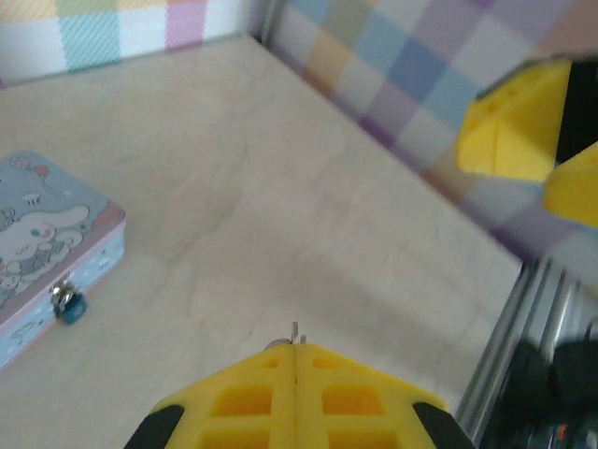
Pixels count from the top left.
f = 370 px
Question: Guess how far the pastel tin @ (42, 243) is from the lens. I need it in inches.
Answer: 12.5 in.

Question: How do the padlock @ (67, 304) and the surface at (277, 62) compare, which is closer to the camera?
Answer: The padlock @ (67, 304).

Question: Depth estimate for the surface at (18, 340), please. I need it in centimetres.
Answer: 31.1 cm.

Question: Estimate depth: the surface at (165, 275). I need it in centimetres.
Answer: 41.7 cm.

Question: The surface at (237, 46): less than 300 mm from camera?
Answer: No.

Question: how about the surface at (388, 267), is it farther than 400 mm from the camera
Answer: Yes.

